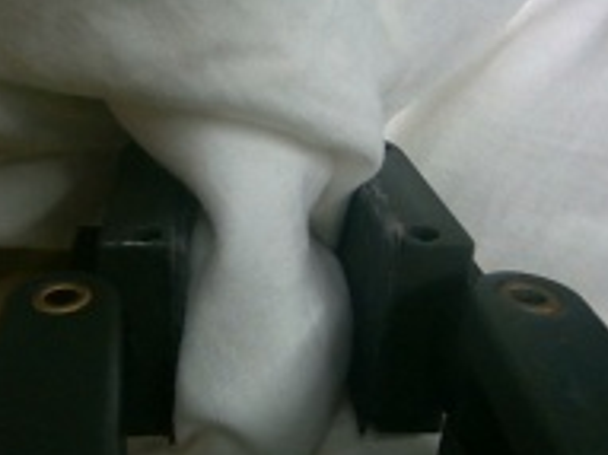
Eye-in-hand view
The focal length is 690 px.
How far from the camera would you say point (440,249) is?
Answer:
~7.8 cm
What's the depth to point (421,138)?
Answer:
~12.5 cm
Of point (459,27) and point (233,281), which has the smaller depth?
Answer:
point (233,281)
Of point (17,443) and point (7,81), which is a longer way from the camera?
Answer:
point (7,81)
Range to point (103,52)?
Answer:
~7.1 cm
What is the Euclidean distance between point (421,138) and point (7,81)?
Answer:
~7.3 cm
